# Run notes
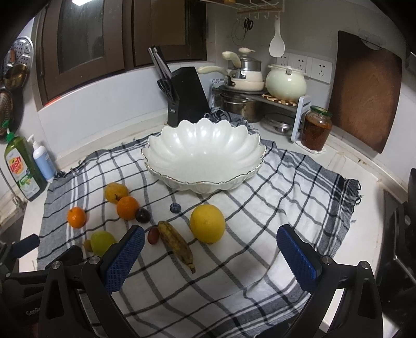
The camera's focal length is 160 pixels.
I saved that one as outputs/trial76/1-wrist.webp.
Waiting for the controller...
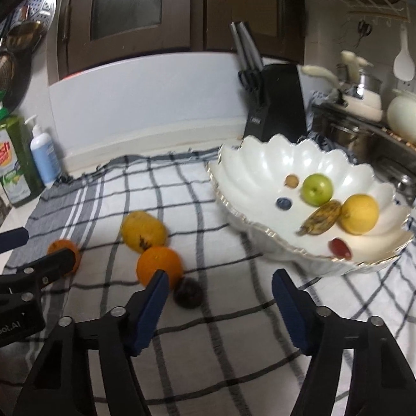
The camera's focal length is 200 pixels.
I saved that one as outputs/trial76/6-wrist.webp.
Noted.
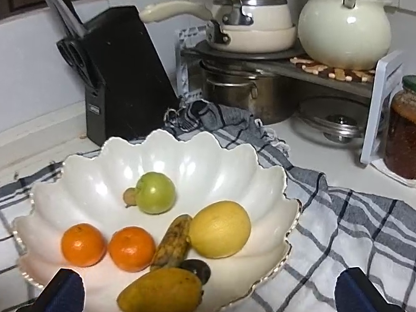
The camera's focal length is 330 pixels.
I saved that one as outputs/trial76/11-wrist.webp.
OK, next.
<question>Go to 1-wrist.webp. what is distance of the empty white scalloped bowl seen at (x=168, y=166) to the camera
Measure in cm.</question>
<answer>38.5cm.</answer>
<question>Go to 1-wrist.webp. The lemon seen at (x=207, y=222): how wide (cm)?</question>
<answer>5.4cm.</answer>
